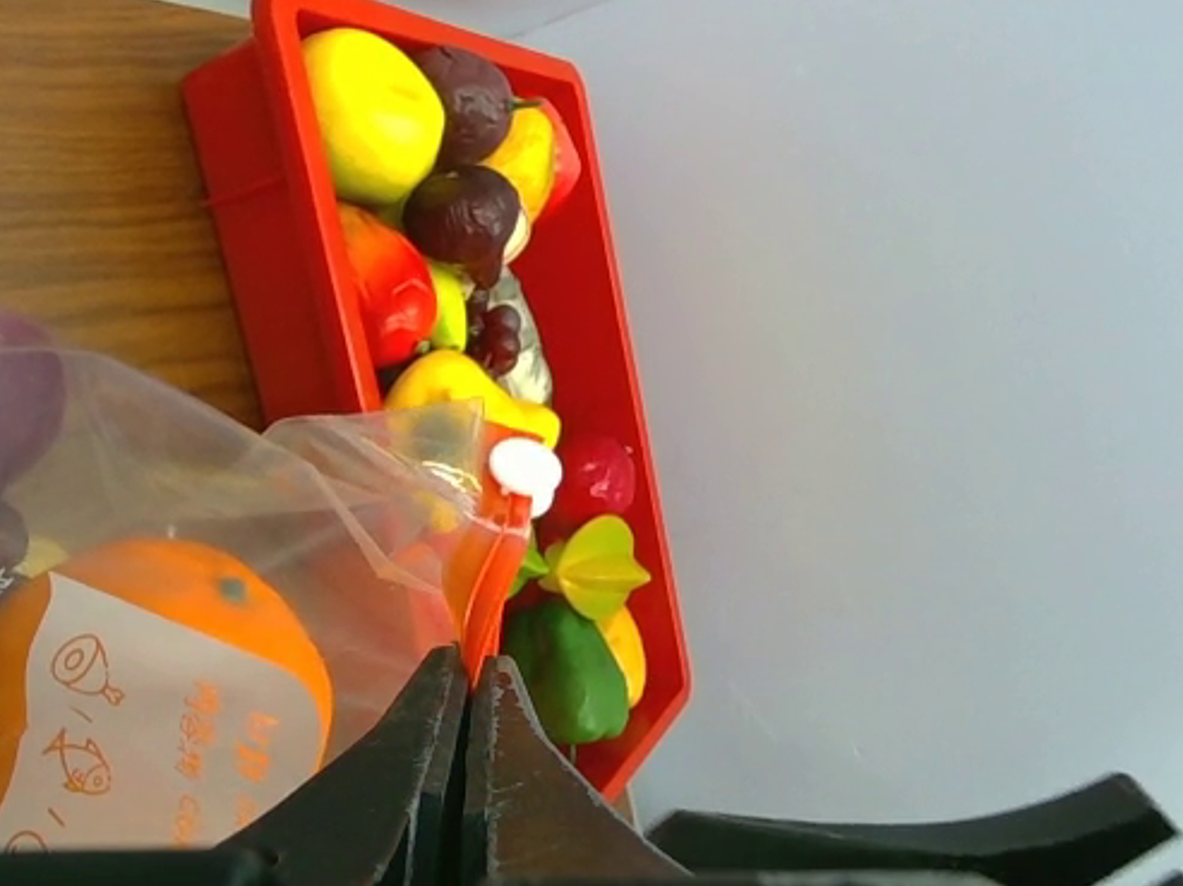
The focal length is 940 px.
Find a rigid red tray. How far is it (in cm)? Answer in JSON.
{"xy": [250, 97], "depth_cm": 38.7}
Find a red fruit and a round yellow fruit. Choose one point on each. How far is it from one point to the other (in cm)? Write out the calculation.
Red fruit: pixel (399, 306), depth ≈ 39.7 cm
Round yellow fruit: pixel (377, 106), depth ≈ 38.8 cm
Difference in the image plane ≈ 8.2 cm
Depth difference = 39.7 - 38.8 = 0.9 cm
Total distance = √(difference in the image plane² + depth difference²) = √(8.2² + 0.9²) = 8.2 cm
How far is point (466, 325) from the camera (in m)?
0.460
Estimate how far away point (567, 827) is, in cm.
7.9
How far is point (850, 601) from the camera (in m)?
0.701
